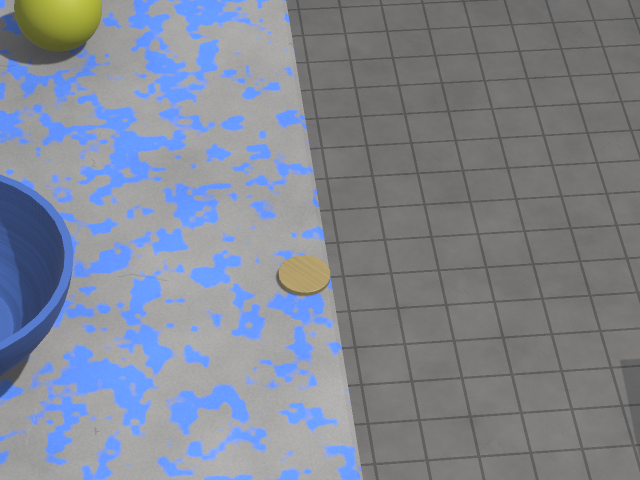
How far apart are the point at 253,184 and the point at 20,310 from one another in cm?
11.0

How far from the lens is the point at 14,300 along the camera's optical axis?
2.285ft

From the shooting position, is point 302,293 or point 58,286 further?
point 302,293

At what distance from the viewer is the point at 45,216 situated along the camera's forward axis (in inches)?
27.00

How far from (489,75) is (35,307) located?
144.8cm

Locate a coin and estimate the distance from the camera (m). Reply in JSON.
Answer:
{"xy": [304, 275], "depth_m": 0.714}

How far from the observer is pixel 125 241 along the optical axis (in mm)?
728

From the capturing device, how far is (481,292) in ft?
6.113

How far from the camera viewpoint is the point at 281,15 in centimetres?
82.6

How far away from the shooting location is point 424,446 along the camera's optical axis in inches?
67.99

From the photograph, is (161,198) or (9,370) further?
(161,198)

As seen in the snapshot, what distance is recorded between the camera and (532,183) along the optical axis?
77.71 inches

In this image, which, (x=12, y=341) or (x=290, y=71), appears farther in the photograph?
(x=290, y=71)

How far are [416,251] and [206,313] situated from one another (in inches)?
47.48

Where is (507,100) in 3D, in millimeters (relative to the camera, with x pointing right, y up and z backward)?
(197, 146, -2065)

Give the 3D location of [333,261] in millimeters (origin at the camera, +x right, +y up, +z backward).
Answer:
(13, -21, -1889)

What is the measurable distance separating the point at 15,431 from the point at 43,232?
73 millimetres

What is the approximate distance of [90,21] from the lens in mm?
789
